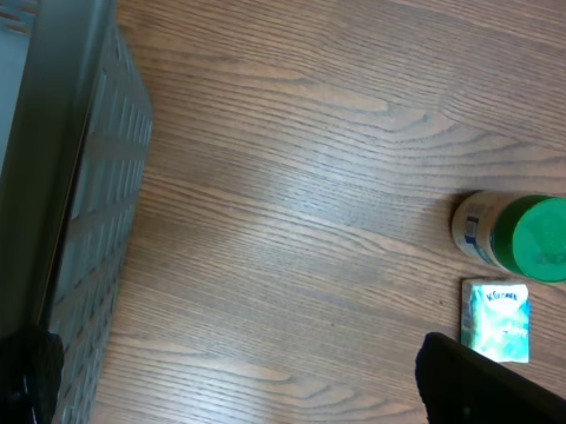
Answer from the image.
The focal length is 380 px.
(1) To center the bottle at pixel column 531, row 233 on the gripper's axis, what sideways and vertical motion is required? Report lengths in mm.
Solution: right by 223 / down by 68
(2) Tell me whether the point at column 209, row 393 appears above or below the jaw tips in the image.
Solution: below
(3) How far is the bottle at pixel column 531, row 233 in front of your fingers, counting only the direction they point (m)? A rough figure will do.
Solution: 0.18
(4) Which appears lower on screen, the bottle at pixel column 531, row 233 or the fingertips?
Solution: the fingertips
